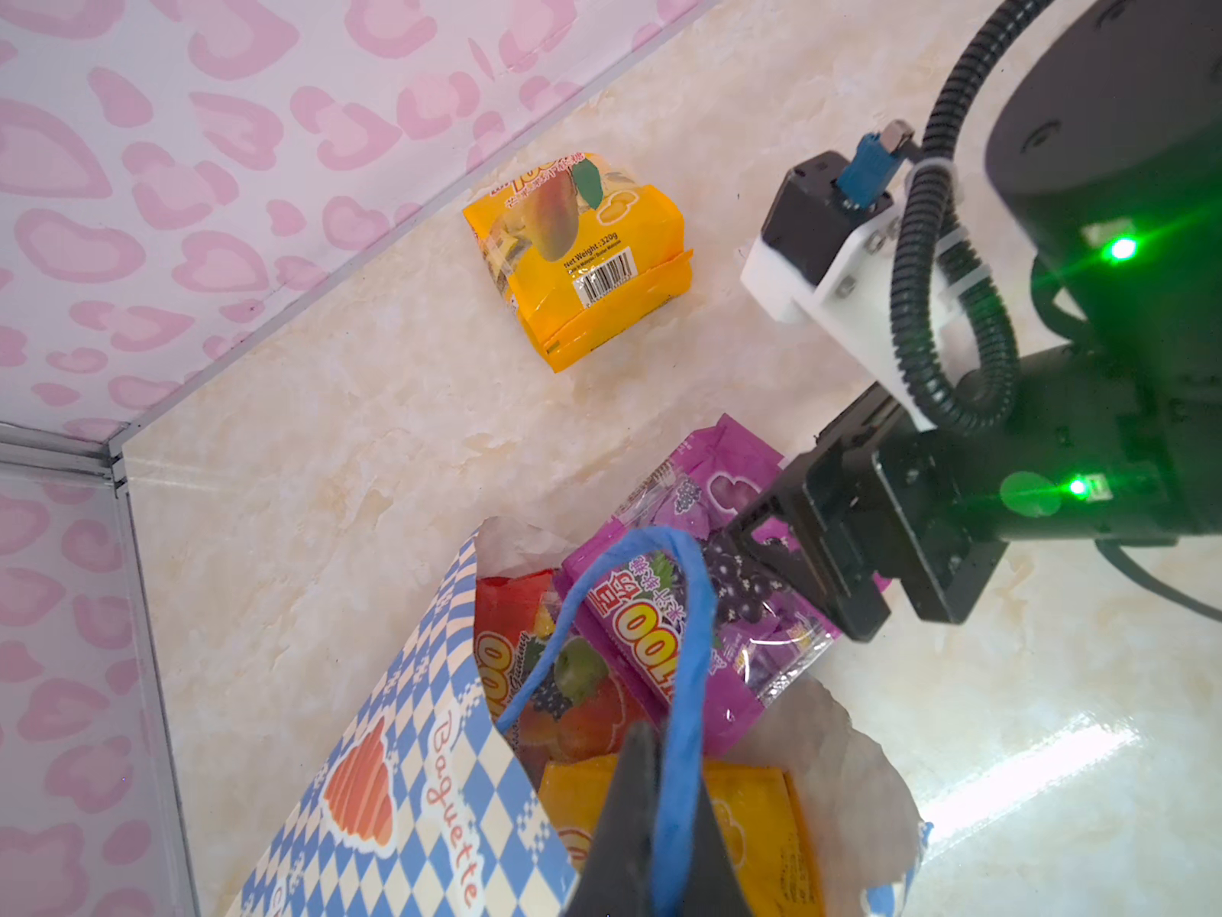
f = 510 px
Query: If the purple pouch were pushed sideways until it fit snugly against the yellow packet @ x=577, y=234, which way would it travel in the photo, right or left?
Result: left
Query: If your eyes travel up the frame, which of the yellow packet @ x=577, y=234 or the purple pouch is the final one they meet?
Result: the yellow packet
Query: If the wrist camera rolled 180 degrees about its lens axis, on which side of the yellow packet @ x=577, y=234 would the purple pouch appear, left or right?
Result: left
